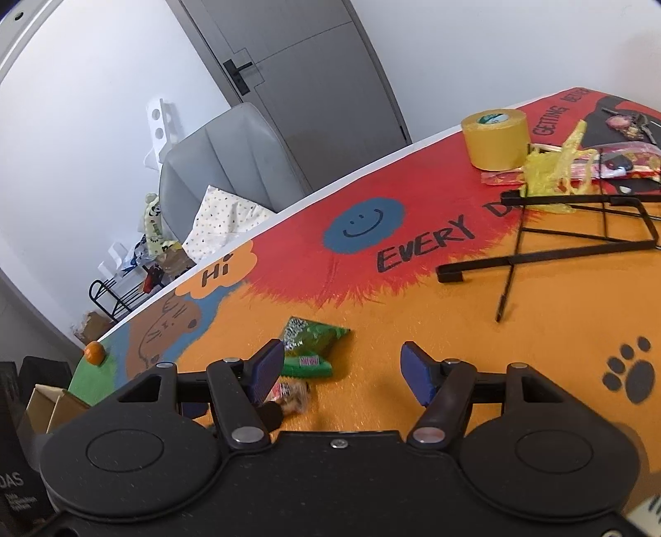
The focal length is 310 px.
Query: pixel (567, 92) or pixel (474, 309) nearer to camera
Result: pixel (474, 309)
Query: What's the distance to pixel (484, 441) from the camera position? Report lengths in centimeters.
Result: 5.2
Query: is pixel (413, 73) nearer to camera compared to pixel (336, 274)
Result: no
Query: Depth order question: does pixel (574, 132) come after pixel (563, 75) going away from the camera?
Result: no
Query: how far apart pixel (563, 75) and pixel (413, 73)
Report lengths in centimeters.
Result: 92.8
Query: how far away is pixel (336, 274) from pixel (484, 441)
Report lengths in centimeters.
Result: 25.0
